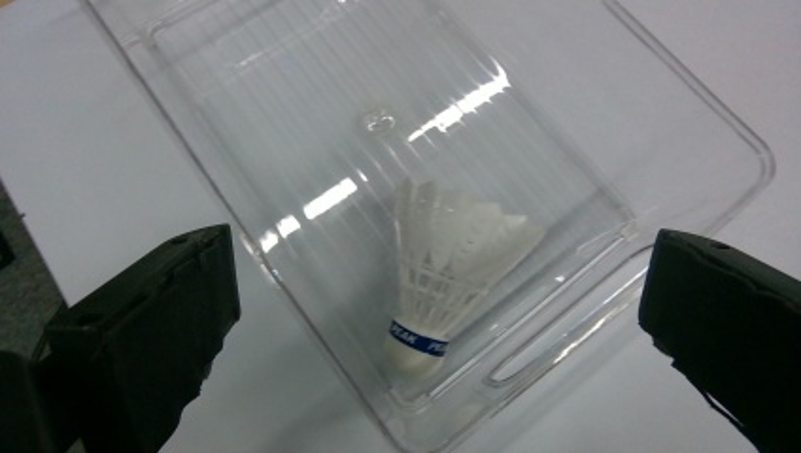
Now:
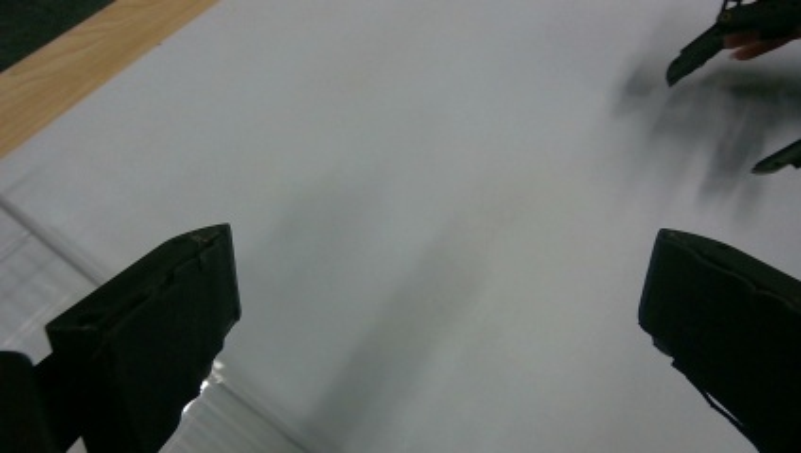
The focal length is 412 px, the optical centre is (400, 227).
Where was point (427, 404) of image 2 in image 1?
[702, 182]
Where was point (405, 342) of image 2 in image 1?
[690, 122]
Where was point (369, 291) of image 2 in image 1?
[662, 66]
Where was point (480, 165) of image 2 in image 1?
out of view
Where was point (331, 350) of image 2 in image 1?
[615, 105]
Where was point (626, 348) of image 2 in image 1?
out of view
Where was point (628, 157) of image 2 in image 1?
out of view
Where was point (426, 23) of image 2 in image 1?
out of view
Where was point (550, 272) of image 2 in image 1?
out of view
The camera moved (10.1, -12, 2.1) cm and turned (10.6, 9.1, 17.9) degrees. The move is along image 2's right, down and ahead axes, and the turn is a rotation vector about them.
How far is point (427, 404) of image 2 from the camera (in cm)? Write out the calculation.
Same point in image 1: (702, 182)
Lens distortion: small
Corrected for the turn = (702, 182) rotated by (-10.6, -9.1, -17.9) degrees = (594, 187)
Parallax in y = 187 - 404 = -217 px
Pixels from centre = 187 - 227 = -40 px
Depth = (focal length * move down - pixels from centre * move ahead) / parallax = (412 * (-12) - (-40) * 2.1) / (-217) = (-4944 - (-84)) / (-217) = -4860 / (-217) = 22.4 cm
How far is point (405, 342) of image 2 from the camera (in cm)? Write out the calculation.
Same point in image 1: (690, 122)
Lens distortion: small
Corrected for the turn = (690, 122) rotated by (-10.6, -9.1, -17.9) degrees = (564, 141)
Parallax in y = 141 - 342 = -201 px
Pixels from centre = 141 - 227 = -86 px
Depth = (focal length * move down - pixels from centre * move ahead) / parallax = (412 * (-12) - (-86) * 2.1) / (-201) = (-4944 - (-180.6)) / (-201) = -4763.4 / (-201) = 23.7 cm
